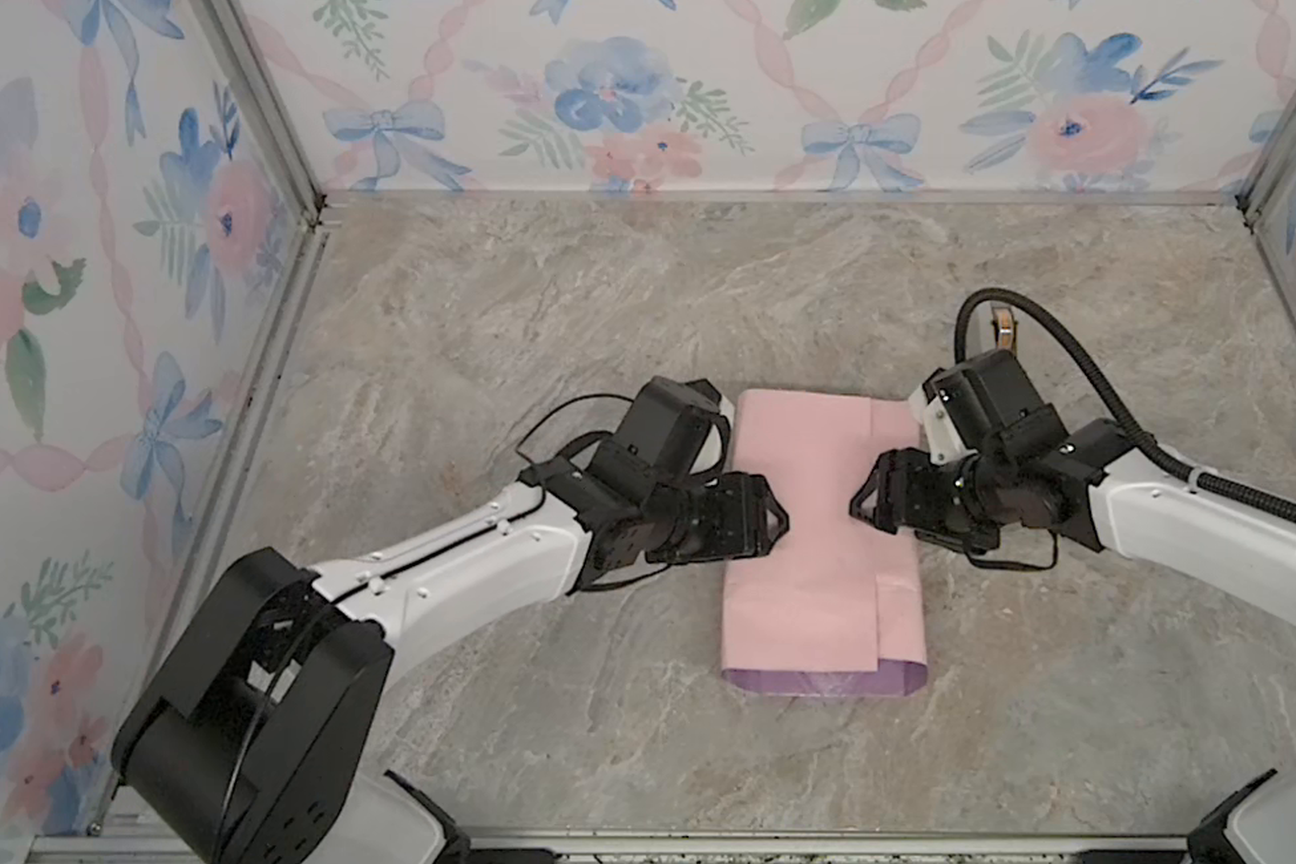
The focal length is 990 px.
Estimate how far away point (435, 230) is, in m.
1.214
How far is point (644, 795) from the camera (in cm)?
81.2
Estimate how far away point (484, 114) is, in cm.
118.8
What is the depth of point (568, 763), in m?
0.825
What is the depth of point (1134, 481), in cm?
61.3
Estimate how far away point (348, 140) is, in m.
1.212
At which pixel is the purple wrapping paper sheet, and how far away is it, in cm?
(836, 605), 83.7 cm
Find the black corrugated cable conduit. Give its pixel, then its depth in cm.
(1188, 468), 59.1 cm
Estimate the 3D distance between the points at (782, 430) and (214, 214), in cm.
66.2
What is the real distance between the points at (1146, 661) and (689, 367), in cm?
52.5
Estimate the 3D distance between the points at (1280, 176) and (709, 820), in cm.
99.8
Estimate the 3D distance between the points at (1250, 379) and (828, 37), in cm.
59.5
